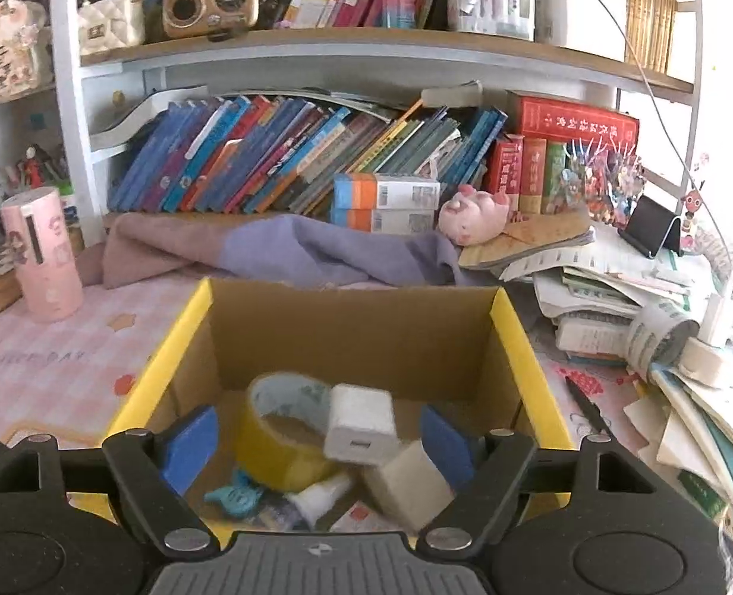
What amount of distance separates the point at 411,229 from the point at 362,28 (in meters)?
0.288

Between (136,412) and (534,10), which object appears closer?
(136,412)

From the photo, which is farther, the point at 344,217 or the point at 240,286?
the point at 344,217

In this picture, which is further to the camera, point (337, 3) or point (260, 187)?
point (260, 187)

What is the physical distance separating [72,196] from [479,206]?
70.9 centimetres

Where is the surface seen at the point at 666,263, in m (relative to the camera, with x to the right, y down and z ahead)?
(0.401, -0.045, 0.490)

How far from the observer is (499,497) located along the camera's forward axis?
0.221 feet

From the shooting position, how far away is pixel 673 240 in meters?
0.507

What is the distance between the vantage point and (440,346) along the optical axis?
0.363m

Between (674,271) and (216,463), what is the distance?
1.775ft

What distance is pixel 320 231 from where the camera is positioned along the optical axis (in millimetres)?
588

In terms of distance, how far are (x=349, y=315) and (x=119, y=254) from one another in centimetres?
39.8

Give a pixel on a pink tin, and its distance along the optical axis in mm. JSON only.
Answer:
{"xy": [43, 254], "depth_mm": 427}

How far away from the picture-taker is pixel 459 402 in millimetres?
393

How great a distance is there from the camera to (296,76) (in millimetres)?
757

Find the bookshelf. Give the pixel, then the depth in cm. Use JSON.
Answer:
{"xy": [391, 51], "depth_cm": 58.3}

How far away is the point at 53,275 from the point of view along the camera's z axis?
1.474 ft

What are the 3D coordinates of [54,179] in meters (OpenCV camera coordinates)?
(-0.660, -0.261, 0.760)

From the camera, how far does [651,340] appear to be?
0.361 metres
